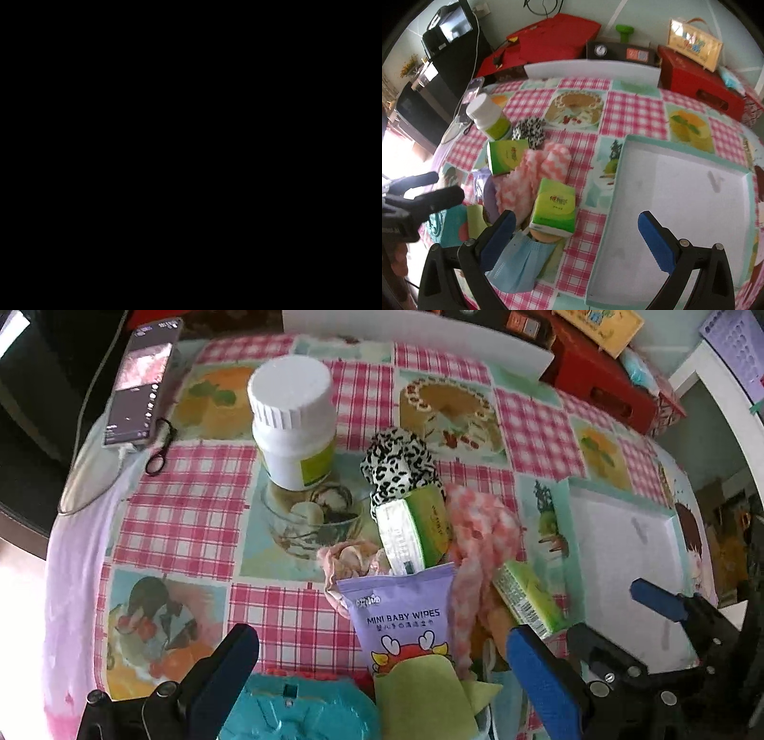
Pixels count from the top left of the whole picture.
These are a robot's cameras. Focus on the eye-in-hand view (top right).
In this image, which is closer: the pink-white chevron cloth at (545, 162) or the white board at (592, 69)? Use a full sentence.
From the camera's viewpoint, the closer of the pink-white chevron cloth at (545, 162) and the white board at (592, 69) is the pink-white chevron cloth.
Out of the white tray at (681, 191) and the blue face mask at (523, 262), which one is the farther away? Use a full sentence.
Between the white tray at (681, 191) and the blue face mask at (523, 262), the object deeper in the scene is the white tray.
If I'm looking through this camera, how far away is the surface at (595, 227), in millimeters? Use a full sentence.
The camera sees the surface at (595, 227) at a depth of 178 millimeters.
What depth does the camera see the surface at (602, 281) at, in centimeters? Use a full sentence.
The distance between the lens and the surface at (602, 281) is 14.3 centimeters.
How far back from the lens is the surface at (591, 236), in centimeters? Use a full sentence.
From where the picture was taken, the surface at (591, 236) is about 17.4 centimeters away.
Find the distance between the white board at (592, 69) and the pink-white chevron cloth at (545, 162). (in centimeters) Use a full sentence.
As the crow flies, the white board at (592, 69) to the pink-white chevron cloth at (545, 162) is 30.3 centimeters.
